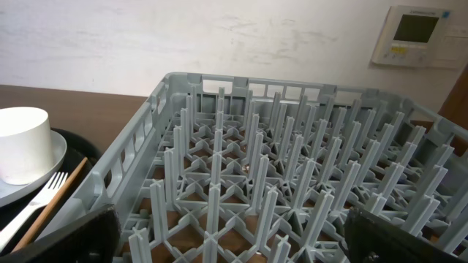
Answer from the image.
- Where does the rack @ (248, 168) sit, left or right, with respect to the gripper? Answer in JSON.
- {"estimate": "right"}
